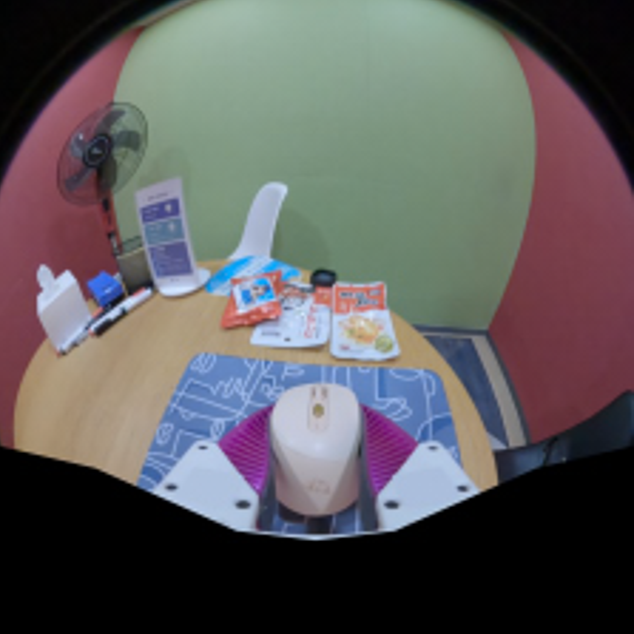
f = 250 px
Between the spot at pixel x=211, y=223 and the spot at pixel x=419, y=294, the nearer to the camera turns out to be the spot at pixel x=211, y=223.
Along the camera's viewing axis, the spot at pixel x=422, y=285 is 125cm out.
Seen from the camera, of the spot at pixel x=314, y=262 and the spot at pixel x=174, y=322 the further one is the spot at pixel x=314, y=262.
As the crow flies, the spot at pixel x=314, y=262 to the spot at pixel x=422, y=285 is 59cm.
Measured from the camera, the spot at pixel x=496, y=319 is 128cm away.
